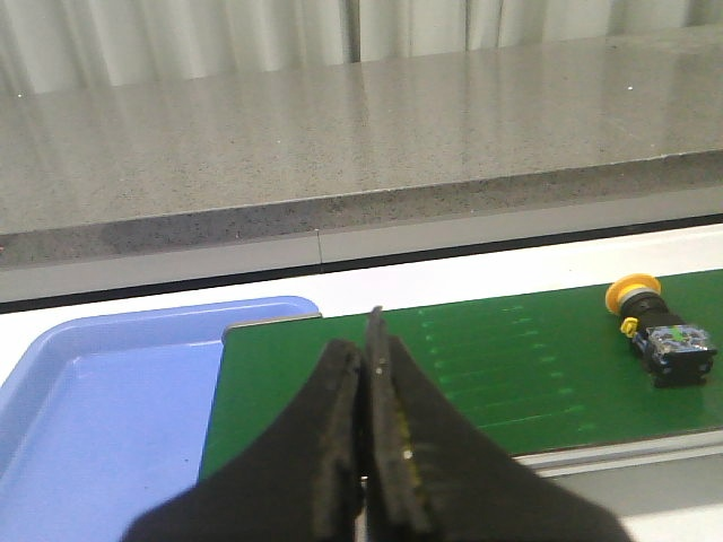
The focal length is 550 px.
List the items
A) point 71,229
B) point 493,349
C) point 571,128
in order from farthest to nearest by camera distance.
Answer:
point 571,128 > point 71,229 > point 493,349

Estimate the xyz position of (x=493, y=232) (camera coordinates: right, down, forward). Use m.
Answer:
(0.145, -0.015, 0.615)

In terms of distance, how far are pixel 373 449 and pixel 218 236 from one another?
535 millimetres

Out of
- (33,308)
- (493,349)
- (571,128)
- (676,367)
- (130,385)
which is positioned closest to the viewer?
(676,367)

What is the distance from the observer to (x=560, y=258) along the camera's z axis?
60.7 cm

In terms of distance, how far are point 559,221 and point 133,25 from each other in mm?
891

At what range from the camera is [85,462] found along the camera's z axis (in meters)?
0.423

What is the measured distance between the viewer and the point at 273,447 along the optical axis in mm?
72

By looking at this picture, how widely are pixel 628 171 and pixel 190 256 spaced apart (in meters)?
0.477

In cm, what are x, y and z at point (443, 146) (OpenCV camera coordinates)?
(9.9, -12.2, 67.9)

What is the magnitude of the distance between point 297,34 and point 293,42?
18mm

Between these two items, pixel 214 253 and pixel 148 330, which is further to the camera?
pixel 214 253

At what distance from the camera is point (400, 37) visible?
1.129 metres

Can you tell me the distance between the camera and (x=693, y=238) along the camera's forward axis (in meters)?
0.616

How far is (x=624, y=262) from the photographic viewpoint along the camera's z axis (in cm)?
59.0

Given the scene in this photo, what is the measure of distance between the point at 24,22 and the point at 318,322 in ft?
3.188

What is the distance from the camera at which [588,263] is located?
0.593 m

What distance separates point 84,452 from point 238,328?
15.0 cm

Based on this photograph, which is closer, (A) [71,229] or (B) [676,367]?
(B) [676,367]

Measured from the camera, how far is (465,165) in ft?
2.027

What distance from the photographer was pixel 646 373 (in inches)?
14.15

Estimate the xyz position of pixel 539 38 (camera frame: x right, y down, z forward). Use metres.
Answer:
(0.365, -0.427, 1.150)

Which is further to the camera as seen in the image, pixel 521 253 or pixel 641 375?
pixel 521 253
